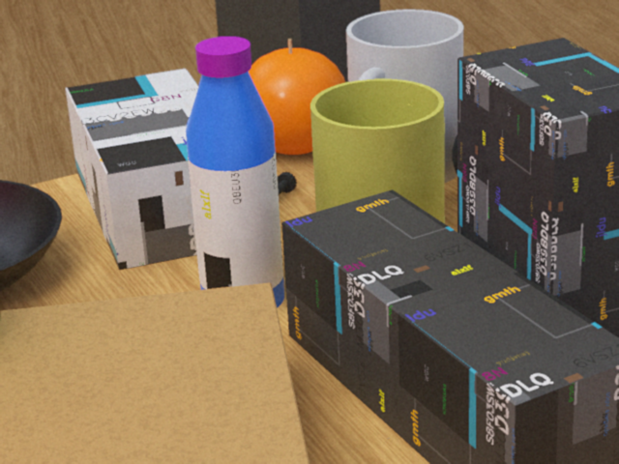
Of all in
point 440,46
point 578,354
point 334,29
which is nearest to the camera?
point 578,354

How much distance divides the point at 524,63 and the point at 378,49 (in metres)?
0.219

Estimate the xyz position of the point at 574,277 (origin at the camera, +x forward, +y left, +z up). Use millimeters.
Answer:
(688, -131, -23)

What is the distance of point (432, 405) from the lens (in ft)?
2.177

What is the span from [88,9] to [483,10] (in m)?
1.061

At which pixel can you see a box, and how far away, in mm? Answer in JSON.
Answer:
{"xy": [544, 168], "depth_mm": 665}

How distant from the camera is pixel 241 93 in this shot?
2.511 feet

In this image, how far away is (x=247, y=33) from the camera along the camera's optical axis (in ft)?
8.600

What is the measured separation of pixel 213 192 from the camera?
782mm

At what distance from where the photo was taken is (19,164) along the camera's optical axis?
9.413ft

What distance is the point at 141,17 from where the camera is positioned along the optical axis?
3690 mm

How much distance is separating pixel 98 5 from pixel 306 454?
333.2 centimetres

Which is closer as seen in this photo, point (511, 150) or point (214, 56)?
point (511, 150)

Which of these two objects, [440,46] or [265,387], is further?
[440,46]

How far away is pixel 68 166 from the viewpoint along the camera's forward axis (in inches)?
112.15

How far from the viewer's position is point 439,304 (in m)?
0.674

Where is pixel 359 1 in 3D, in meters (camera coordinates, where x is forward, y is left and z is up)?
(2.208, -0.079, 0.365)

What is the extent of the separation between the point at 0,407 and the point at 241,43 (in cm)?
24.4
